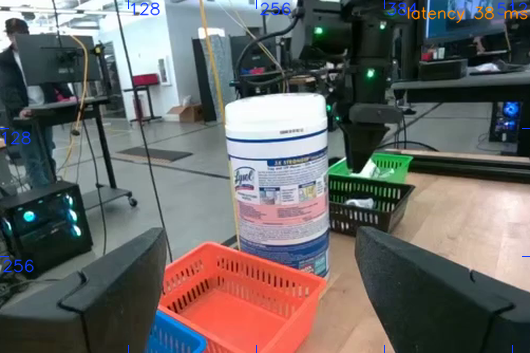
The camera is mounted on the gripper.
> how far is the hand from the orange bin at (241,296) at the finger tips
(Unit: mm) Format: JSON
{"result_mm": 291}
